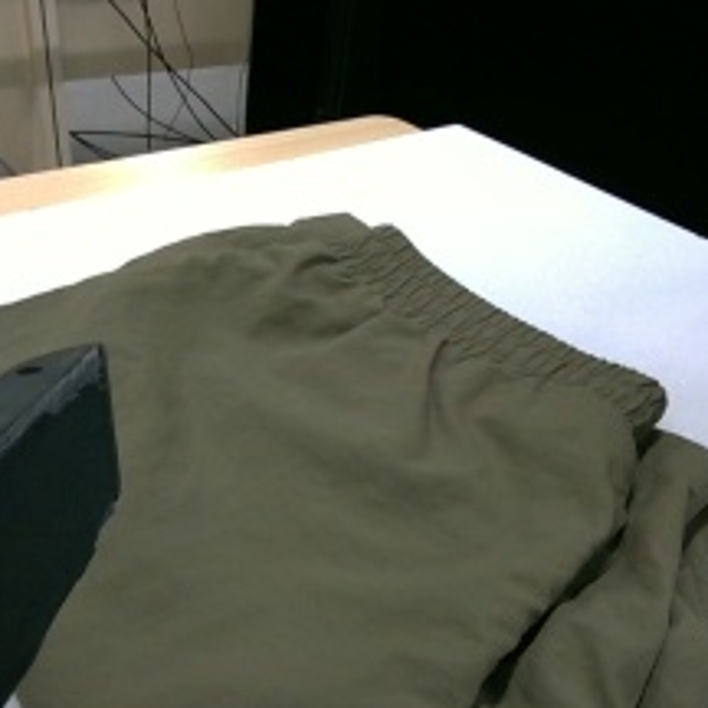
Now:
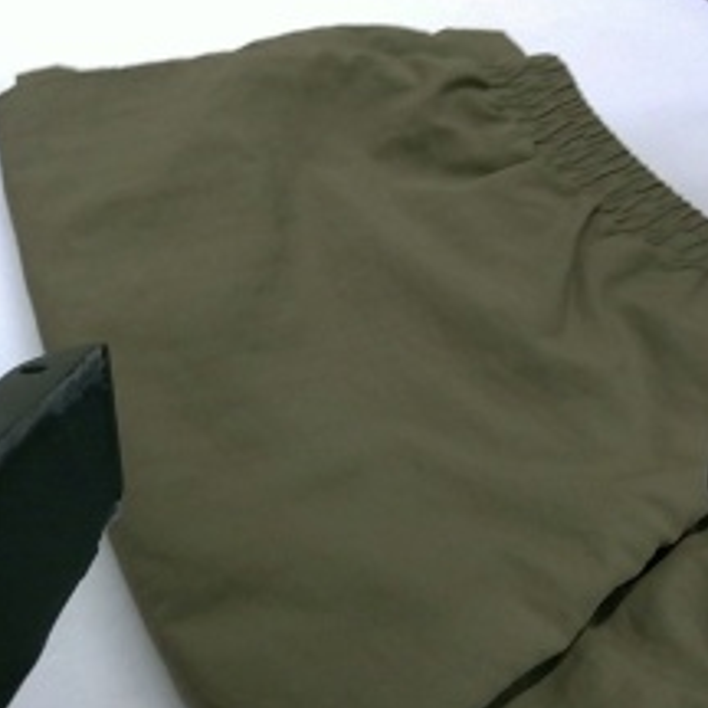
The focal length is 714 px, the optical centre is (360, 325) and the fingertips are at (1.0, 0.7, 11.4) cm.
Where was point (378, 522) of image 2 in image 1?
[279, 652]
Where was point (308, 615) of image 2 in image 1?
out of view
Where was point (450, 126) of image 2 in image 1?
[308, 298]
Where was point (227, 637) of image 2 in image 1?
out of view
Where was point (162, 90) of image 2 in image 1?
[50, 315]
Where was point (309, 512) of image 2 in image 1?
[215, 656]
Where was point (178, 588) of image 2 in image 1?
out of view
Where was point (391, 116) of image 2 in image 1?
[256, 299]
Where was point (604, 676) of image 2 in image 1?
out of view
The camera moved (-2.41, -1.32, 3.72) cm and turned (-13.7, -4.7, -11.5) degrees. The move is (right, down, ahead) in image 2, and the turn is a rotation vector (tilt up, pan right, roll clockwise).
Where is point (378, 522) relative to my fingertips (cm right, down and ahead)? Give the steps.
In image 1: (279, 652)
Lens distortion: small
Corrected for the turn = (279, 652) rotated by (13.7, 4.7, 11.5) degrees = (299, 447)
Disparity in x = 299 - 378 = -79 px
Pixels from centre = 299 - 360 = -61 px
Depth = (focal length × move right - pixels from centre × move ahead) / disparity = (714 × (-2.41) - (-61) × 3.72) / (-79) = (-1720.74 - (-226.92)) / (-79) = -1493.82 / (-79) = 18.9 cm
Right of the camera = (x - centre x) × depth / focal length = (378 - 360) × 18.9 / 714 = 0.5 cm
Down from the camera = (y - centre y) × depth / focal length = (522 - 325) × 18.9 / 714 = 5.2 cm
From the fingertips = (right, down, depth) - fingertips = (0.5, 5.2, 18.9) - (1.0, 0.7, 11.4) = (-0.5, 4.5, 7.5) cm
Between the fingers? no
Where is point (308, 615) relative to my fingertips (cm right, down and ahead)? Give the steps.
In image 1: out of view, so can't triangulate
Estimated depth ≈ 16.9 cm
Right of the camera = (x - centre x) × depth / focal length = (308 - 360) × 16.9 / 714 = -1.2 cm
Down from the camera = (y - centre y) × depth / focal length = (615 - 325) × 16.9 / 714 = 6.9 cm
From the fingertips = (right, down, depth) - fingertips = (-1.2, 6.9, 16.9) - (1.0, 0.7, 11.4) = (-2.2, 6.2, 5.5) cm
Between the fingers? no
